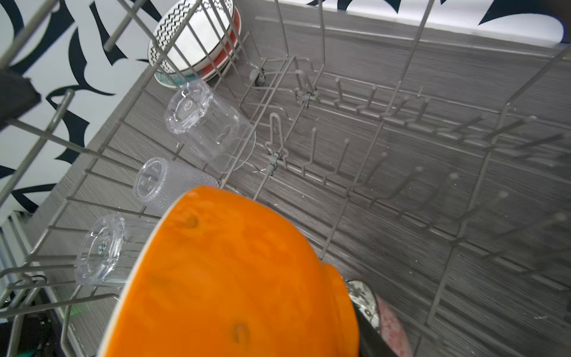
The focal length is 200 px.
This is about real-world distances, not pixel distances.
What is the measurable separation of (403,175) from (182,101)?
0.946 feet

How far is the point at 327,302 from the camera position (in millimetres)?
59

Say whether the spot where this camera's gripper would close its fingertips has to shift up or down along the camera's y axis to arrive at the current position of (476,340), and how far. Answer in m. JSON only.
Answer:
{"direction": "down", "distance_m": 0.096}

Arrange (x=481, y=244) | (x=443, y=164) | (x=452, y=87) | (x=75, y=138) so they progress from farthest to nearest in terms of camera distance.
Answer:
1. (x=75, y=138)
2. (x=452, y=87)
3. (x=443, y=164)
4. (x=481, y=244)

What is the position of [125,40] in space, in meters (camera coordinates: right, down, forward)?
(-0.382, -0.334, 0.513)

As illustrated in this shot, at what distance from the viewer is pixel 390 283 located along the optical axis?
0.753 ft

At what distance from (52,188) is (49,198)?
0.075 m

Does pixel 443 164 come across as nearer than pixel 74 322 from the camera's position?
Yes

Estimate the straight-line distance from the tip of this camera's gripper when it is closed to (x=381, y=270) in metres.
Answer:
0.195

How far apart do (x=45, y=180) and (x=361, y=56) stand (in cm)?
76.9

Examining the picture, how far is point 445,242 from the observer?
0.745 feet

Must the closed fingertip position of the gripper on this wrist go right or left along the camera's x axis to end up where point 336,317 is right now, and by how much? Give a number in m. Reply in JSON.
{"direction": "right", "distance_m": 0.018}

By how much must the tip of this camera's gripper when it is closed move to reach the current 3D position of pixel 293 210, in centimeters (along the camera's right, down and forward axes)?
(2.7, -0.9, 19.3)

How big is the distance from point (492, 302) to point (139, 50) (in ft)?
2.657

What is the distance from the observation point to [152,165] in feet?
0.631

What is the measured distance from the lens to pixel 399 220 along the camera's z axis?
0.810 feet

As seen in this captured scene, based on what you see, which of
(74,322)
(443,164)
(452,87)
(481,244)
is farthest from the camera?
(74,322)

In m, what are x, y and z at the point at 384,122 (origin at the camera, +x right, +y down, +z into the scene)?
(0.160, -0.079, 0.290)

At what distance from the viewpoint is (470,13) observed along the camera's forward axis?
0.992 feet

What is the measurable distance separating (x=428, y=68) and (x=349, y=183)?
0.207m

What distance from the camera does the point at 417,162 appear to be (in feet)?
0.856

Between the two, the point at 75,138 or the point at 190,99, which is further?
the point at 75,138

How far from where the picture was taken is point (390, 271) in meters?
0.233

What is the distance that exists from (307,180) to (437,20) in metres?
0.325

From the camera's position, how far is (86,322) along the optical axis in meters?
0.333

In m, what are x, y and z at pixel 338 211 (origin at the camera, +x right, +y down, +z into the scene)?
(0.086, 0.040, 0.271)

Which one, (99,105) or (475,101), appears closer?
(475,101)
